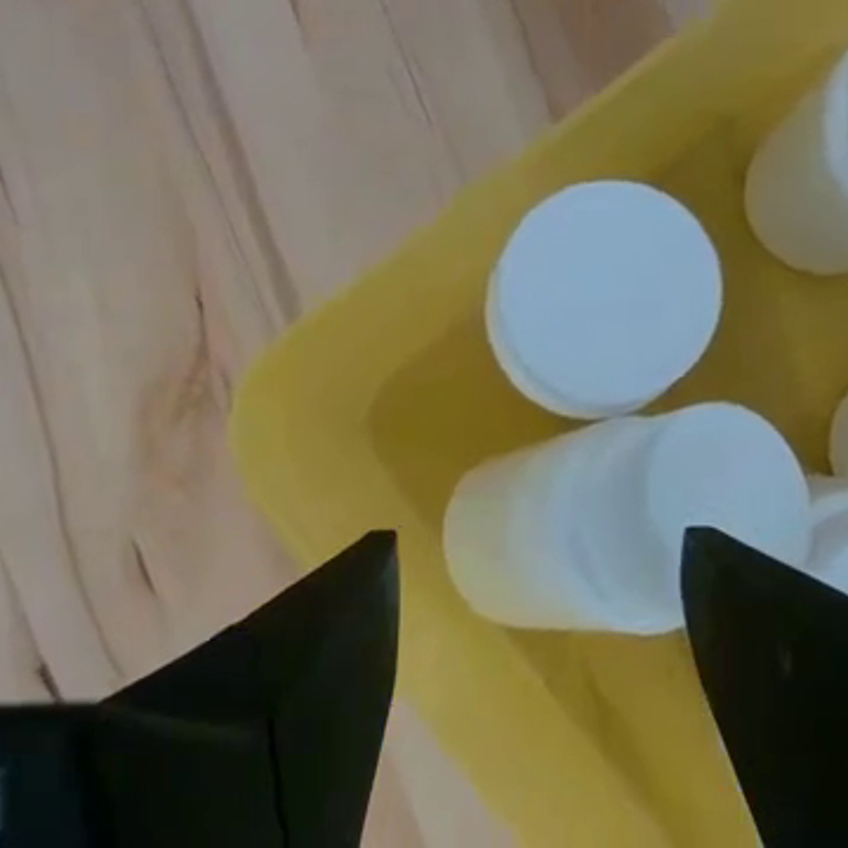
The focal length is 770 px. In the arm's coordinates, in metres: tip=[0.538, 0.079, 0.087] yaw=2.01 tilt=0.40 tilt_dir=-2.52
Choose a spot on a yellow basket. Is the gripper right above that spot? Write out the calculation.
Yellow basket: pixel (382, 403)
Going straight down, the gripper lands at: (548, 548)
Gap right in the image ≈ -0.042 m
Gap up in the image ≈ 0.031 m
Image right, in the arm's axes = (cos(yaw), sin(yaw)) = (cos(2.01), sin(2.01)) = (-0.425, 0.905)
Image up, in the arm's axes = (-sin(yaw), cos(yaw)) = (-0.905, -0.425)
Move = gap right × image right + gap up × image up = -0.042 × (-0.425, 0.905) + 0.031 × (-0.905, -0.425) = (-0.010, -0.051) m
Goal = tip + move = (0.538, 0.079) + (-0.010, -0.051) = (0.528, 0.028) m
Distance to move = √((-0.010)² + (-0.051)²) = 0.052 m
Lined up (within 0.02 m)? 0.052 ≥ 0.02, so no
